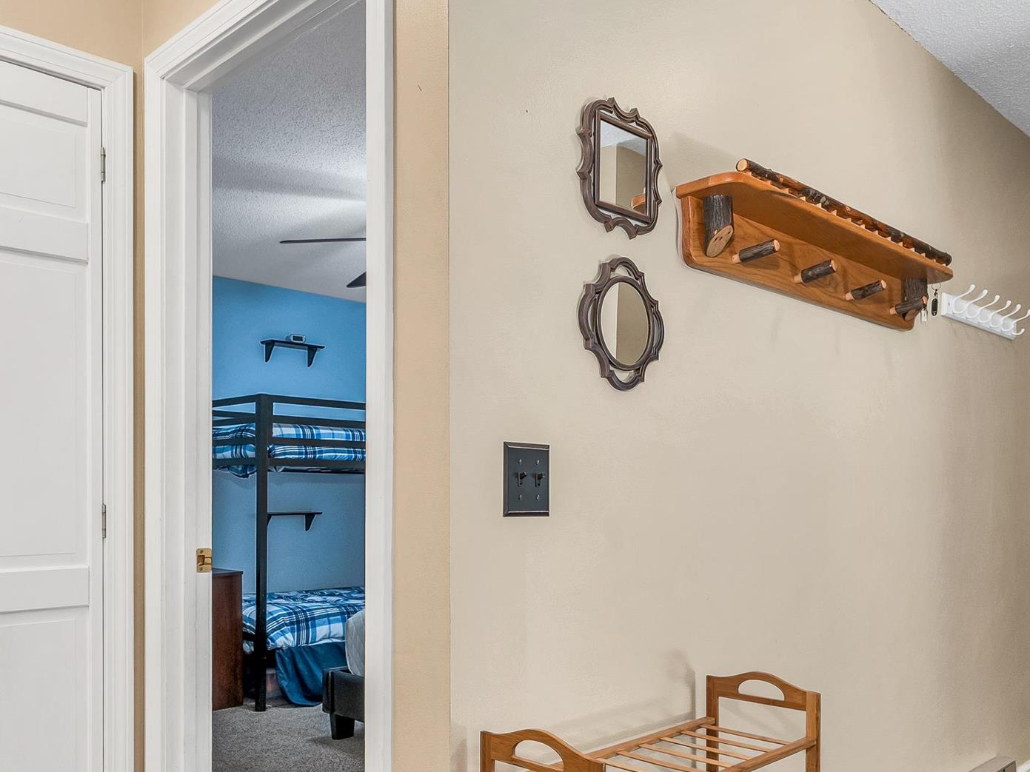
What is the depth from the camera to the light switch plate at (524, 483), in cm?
149.3
